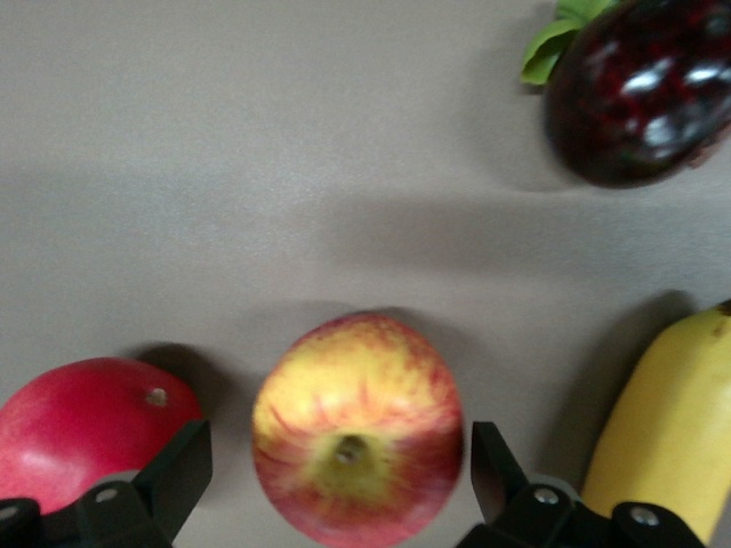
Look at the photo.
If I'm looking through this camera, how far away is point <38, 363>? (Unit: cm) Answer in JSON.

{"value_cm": 20.8}

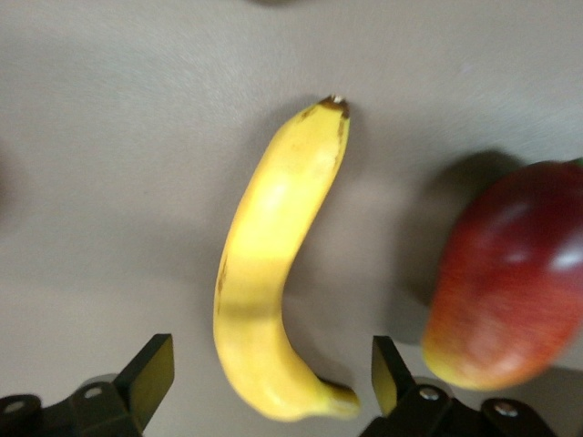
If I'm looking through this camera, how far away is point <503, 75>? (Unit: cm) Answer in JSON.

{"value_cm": 17.0}

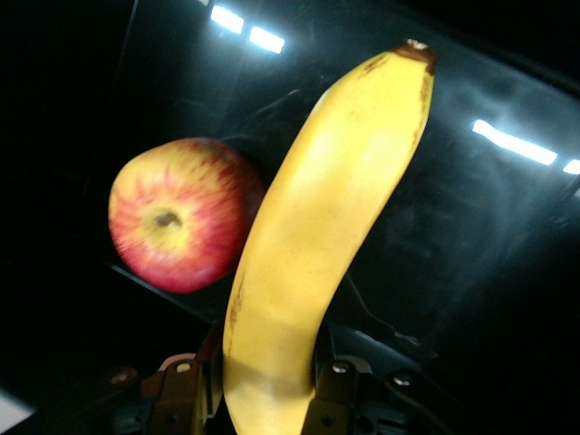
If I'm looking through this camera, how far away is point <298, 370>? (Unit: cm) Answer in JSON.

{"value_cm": 12.7}

